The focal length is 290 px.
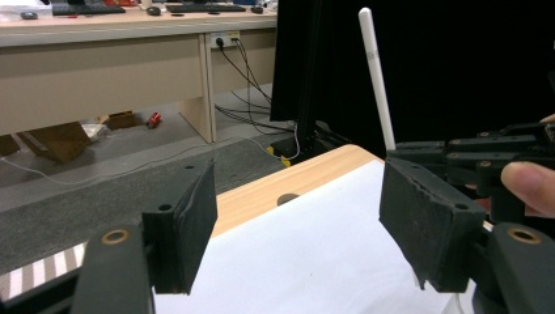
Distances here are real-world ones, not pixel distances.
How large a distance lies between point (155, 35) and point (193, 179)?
4.777ft

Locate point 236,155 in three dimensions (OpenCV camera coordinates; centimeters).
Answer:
(-24.9, -1.5, 175.5)

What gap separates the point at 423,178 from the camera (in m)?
0.085

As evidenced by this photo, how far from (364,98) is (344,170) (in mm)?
885

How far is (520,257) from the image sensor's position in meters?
0.056

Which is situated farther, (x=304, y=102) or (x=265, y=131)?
(x=265, y=131)

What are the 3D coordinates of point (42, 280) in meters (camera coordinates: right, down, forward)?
(-0.290, 0.153, 0.348)

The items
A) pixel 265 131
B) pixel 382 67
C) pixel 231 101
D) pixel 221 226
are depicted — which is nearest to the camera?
pixel 221 226

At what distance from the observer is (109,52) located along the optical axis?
49.59 inches

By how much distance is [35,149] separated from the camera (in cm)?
155.9

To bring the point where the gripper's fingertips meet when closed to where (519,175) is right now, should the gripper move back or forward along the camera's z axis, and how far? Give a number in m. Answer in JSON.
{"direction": "forward", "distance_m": 0.035}

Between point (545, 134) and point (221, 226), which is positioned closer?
point (545, 134)

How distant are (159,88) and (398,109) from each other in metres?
1.188

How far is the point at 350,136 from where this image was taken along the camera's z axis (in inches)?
61.37

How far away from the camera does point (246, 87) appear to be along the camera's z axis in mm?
1785

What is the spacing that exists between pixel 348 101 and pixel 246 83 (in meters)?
0.668

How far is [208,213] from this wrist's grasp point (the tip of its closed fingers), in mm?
39

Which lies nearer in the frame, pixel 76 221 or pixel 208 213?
pixel 208 213

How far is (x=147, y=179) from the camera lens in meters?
1.508

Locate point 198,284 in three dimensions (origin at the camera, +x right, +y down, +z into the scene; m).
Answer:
(-0.093, 0.151, 0.335)

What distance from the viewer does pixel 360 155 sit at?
0.629m

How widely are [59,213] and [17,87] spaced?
0.559 metres

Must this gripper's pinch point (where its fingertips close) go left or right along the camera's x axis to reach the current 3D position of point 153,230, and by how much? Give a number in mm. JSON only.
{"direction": "left", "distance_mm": 39}

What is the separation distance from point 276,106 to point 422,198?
165.0 centimetres

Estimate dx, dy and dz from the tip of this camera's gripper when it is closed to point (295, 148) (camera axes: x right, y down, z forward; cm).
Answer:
(10.8, -6.5, 169.7)

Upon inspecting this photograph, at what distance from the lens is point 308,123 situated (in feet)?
5.466

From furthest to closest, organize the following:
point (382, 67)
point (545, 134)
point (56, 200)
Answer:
point (56, 200) → point (382, 67) → point (545, 134)
